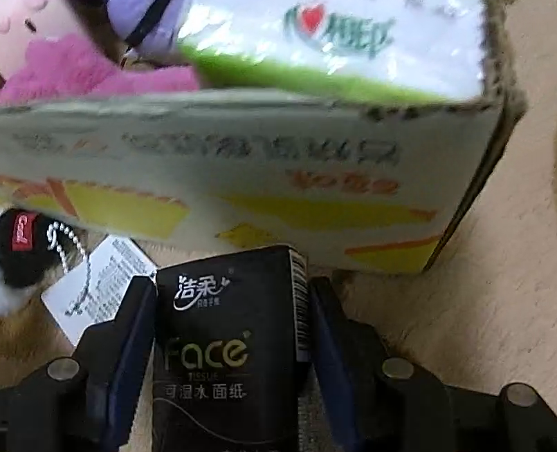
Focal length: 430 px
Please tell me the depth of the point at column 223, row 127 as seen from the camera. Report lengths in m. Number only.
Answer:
0.074
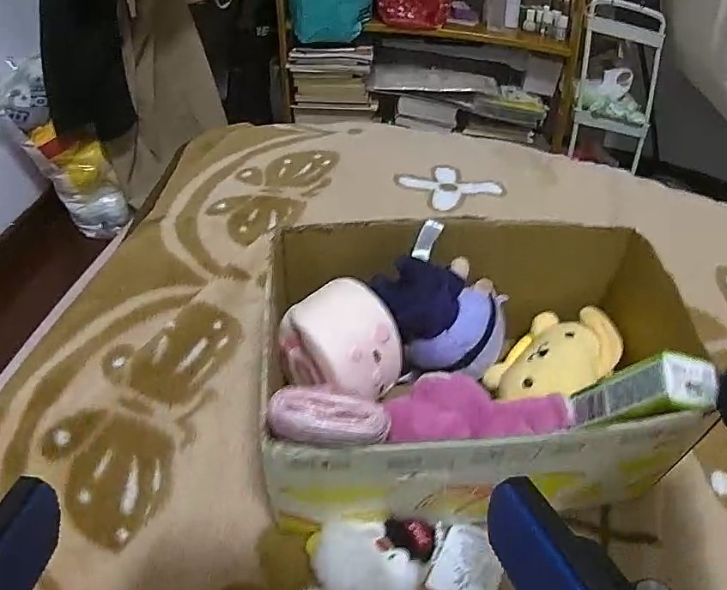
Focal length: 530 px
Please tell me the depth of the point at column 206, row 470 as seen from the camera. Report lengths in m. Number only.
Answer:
0.301
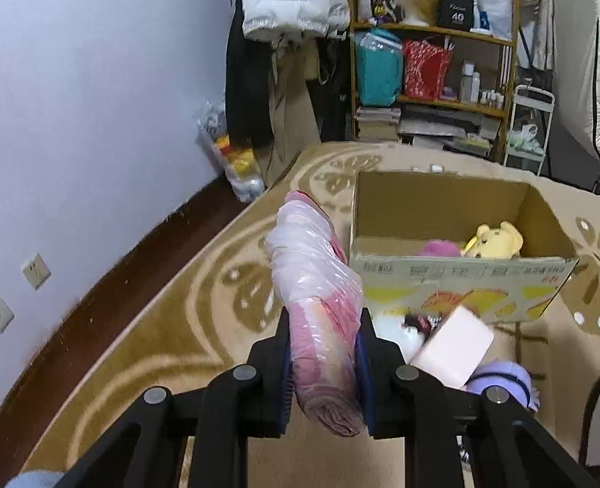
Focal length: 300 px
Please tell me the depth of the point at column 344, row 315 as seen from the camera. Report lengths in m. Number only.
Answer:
0.105
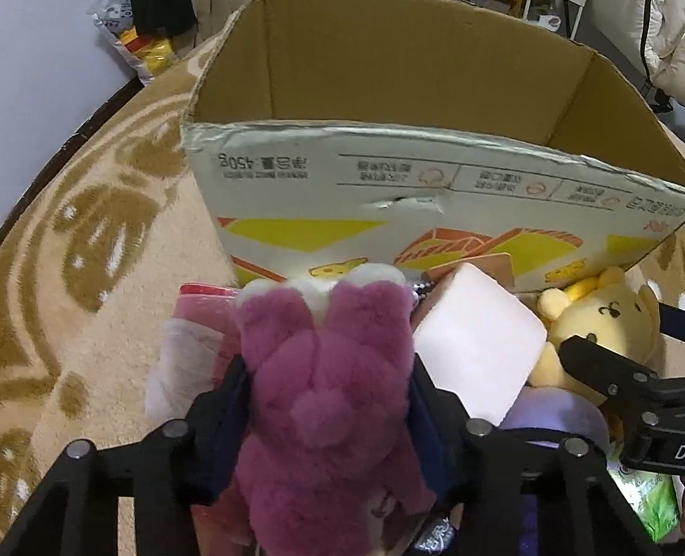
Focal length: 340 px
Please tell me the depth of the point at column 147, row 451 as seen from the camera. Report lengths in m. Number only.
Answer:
0.063
